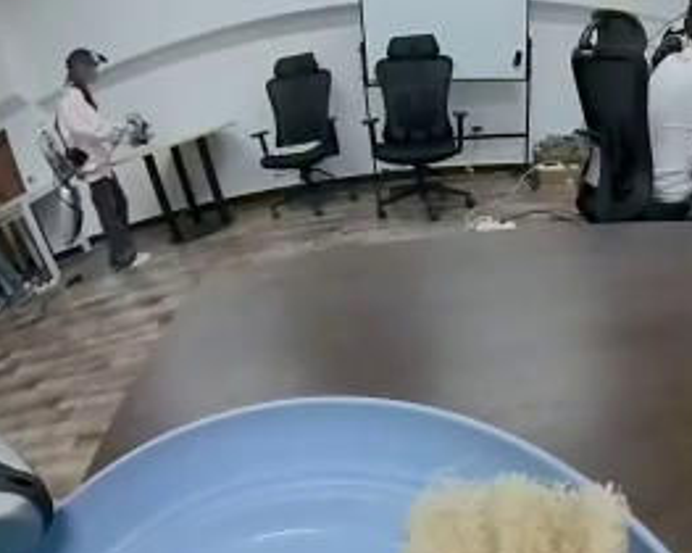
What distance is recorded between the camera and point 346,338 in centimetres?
25.7

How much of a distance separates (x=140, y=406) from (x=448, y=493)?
217 mm

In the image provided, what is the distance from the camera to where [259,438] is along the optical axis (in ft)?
0.522

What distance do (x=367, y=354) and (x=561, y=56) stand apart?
396.5 centimetres

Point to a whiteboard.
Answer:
(445, 17)

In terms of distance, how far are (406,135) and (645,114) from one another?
6.446ft

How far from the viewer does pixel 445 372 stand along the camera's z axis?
0.204m

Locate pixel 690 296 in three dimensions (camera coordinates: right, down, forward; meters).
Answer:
(0.236, 0.000, 0.212)

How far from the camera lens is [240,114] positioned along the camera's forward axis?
3610 millimetres

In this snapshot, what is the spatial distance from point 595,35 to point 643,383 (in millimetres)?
1669

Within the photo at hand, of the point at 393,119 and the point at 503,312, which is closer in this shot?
the point at 503,312

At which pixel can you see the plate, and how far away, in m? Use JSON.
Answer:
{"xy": [217, 530], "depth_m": 0.146}

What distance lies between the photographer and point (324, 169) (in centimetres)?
371.3

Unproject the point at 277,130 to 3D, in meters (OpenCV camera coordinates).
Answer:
(-0.578, -1.172, 3.449)

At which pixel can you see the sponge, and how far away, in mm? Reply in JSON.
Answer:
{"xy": [517, 525], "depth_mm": 92}

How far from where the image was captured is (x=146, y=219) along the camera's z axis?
400.0 cm

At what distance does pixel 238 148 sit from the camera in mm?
3731

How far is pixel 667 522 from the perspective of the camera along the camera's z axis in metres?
0.093

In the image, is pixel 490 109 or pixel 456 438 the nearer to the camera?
pixel 456 438
